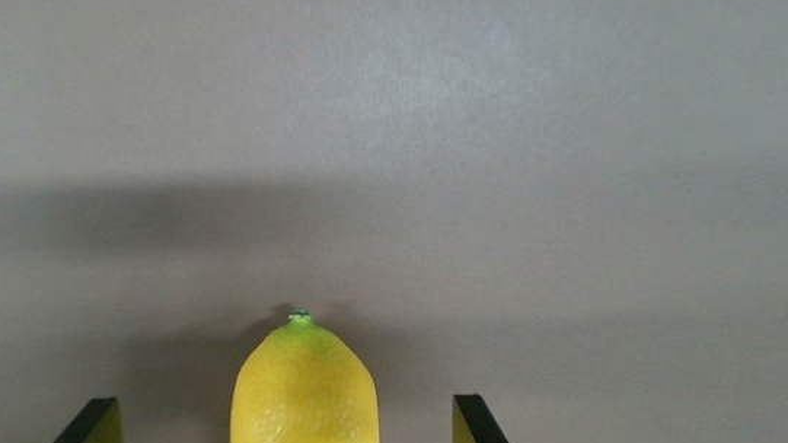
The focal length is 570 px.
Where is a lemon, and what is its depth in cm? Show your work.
Pixel: (303, 404)
Edge pixels: (230, 428), (377, 428)
Size in the image = 377 - 230 = 147 px
Physical size: about 5.5 cm
Depth = focal length * physical size / size in the image = 570 * 5.5 / 147 = 21.3 cm
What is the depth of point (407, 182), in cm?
24.6
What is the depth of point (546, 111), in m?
0.243
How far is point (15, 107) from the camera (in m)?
0.241
